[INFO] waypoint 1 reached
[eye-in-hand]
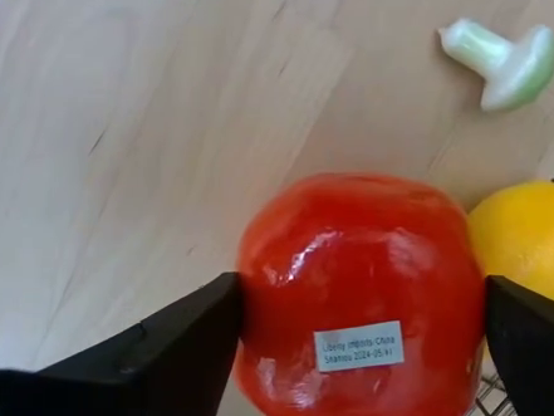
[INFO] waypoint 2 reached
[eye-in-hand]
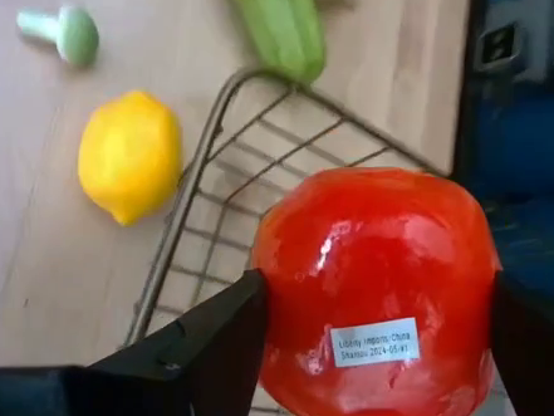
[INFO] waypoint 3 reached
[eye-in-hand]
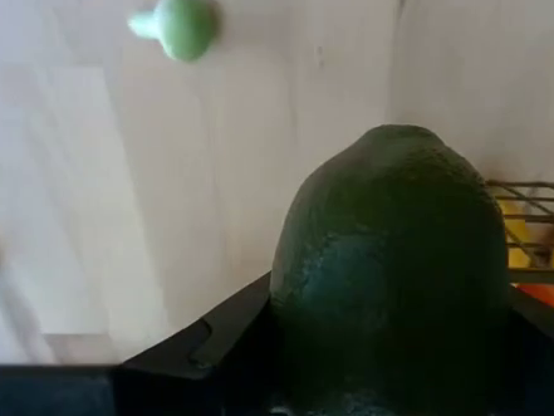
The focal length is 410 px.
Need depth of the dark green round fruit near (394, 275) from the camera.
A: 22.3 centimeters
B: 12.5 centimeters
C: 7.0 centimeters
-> C
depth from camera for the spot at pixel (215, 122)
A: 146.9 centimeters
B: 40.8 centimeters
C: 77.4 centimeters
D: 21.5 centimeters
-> D
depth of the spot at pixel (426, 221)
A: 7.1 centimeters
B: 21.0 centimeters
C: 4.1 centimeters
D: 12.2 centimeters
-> A
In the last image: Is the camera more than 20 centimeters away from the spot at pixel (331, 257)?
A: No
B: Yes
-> A
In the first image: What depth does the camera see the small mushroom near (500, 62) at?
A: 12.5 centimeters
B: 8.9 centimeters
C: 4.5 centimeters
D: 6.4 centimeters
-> A
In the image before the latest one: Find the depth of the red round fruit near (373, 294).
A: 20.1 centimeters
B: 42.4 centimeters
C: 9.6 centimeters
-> C
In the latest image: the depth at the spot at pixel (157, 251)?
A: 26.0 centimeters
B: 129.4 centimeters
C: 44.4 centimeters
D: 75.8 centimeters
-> A
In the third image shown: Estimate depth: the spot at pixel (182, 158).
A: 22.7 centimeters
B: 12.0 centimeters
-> A
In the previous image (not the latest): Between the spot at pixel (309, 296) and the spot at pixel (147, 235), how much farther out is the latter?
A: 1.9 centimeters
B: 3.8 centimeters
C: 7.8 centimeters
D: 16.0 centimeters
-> D
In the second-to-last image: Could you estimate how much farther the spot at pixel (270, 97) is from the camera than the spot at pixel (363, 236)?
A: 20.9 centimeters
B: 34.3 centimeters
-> A
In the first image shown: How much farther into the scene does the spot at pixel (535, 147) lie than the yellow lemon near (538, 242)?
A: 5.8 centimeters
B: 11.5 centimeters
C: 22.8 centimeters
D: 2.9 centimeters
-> D
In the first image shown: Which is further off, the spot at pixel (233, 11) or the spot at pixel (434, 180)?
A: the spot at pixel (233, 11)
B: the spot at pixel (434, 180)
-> B
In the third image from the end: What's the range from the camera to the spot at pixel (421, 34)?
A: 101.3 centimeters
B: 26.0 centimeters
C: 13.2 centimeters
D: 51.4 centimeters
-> C
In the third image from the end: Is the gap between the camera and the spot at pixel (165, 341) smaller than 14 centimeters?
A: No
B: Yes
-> B
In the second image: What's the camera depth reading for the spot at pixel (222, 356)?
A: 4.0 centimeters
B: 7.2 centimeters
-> B
